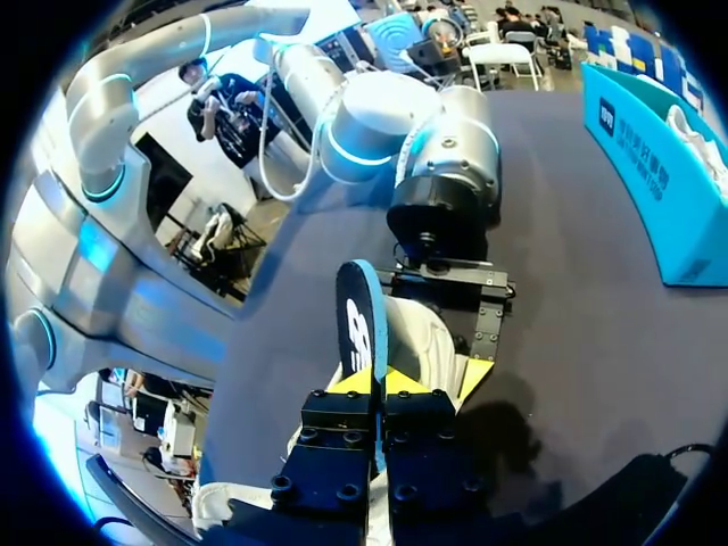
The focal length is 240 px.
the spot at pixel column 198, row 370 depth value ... 0.545 m
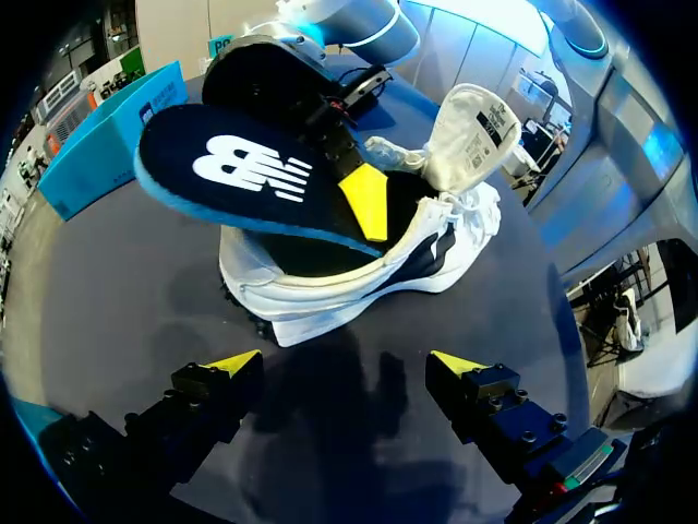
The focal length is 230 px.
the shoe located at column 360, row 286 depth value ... 0.129 m
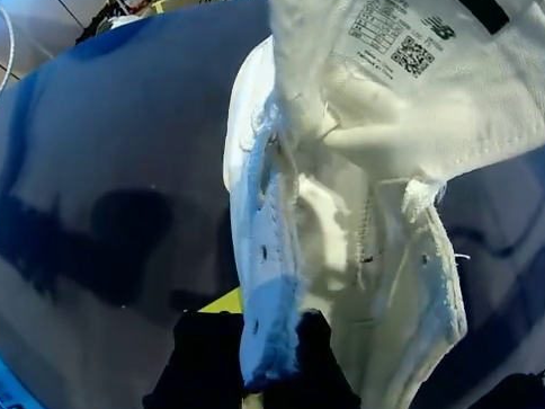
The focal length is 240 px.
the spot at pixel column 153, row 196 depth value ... 0.176 m
